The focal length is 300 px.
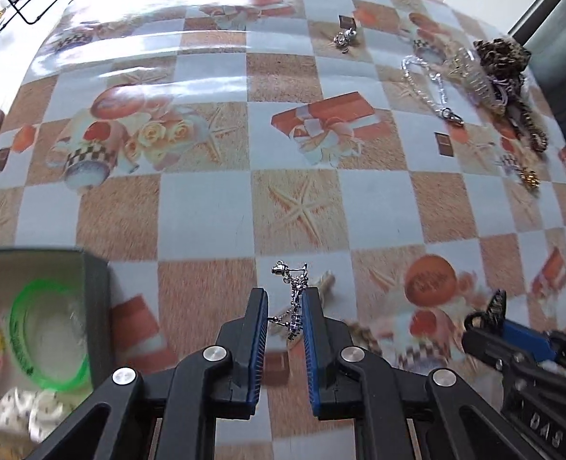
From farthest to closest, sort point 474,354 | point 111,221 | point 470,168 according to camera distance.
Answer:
point 470,168
point 111,221
point 474,354

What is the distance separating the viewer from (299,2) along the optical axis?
0.896 ft

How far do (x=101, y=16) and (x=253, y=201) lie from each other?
1.000 ft

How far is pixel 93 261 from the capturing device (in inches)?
6.14

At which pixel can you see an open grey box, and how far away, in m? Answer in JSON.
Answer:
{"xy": [100, 277], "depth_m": 0.163}

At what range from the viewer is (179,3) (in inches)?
9.86

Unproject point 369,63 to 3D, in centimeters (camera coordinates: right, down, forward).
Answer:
(8.9, -17.2, 26.4)

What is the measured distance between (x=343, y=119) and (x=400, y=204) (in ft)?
0.284

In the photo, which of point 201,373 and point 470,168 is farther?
point 470,168

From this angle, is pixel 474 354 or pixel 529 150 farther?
pixel 529 150

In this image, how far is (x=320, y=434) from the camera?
16.8 centimetres

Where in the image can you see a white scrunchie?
(25, 414)

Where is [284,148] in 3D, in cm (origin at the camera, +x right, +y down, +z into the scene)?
(0.1, -6.2, 22.1)

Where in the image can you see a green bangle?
(42, 335)

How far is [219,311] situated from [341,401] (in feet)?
0.432

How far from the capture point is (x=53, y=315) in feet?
0.509

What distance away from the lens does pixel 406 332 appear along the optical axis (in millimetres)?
197

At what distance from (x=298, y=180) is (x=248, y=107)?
0.076m

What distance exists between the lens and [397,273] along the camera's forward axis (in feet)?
0.683

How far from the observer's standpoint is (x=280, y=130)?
22.5 centimetres
